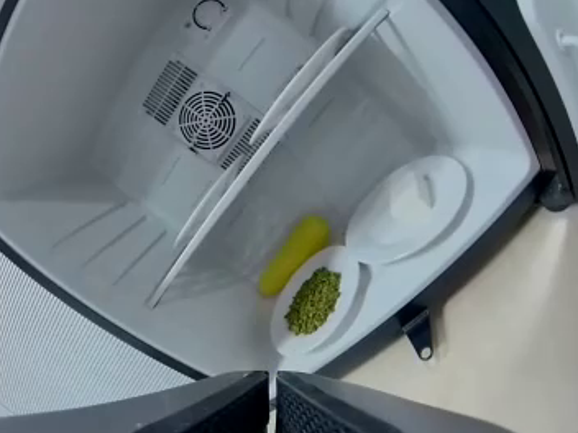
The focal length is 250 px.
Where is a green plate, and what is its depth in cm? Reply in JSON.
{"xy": [312, 302], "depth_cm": 29.0}
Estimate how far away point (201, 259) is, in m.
0.39
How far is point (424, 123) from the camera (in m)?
0.24
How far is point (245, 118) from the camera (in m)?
0.32
